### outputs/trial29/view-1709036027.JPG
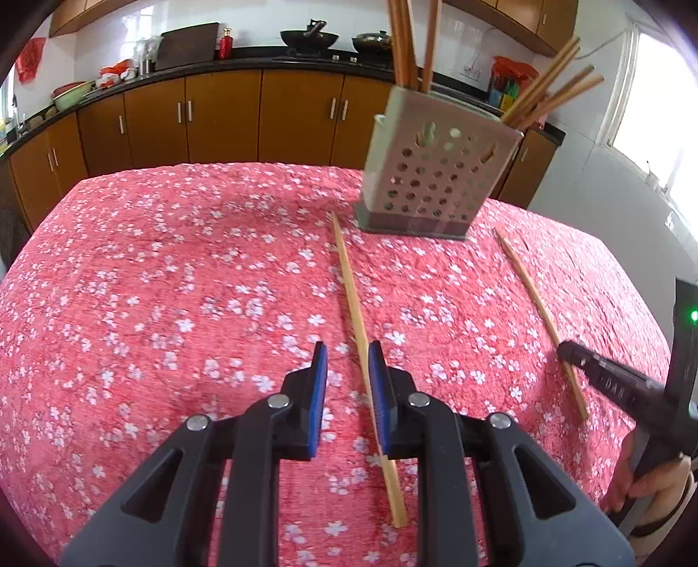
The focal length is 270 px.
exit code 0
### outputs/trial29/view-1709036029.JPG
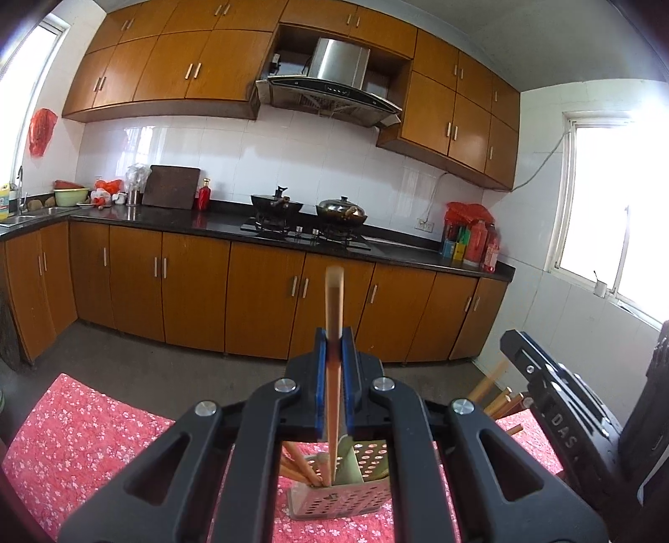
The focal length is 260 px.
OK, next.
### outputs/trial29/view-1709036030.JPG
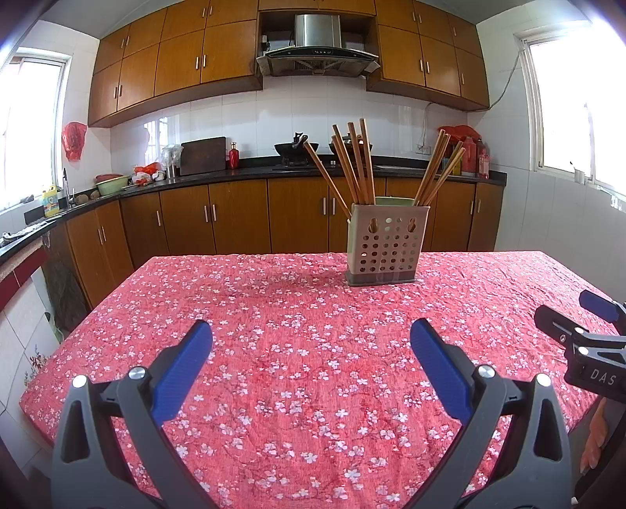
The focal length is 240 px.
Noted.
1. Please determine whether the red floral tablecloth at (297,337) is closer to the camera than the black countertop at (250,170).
yep
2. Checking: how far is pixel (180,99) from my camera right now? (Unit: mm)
1487mm
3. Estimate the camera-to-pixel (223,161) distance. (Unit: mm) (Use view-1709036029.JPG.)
1564mm
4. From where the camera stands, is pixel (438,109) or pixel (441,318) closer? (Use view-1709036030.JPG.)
pixel (441,318)
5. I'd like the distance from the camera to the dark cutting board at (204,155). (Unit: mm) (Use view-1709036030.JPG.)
1763mm
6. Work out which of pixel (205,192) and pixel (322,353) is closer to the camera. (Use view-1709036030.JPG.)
pixel (322,353)
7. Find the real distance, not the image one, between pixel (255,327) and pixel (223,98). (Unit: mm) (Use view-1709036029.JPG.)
1333mm
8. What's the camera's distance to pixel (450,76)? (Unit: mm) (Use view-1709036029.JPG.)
1305mm
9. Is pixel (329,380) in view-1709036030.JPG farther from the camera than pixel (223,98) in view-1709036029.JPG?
nope
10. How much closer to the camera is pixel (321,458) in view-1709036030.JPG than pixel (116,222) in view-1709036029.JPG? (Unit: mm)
863mm
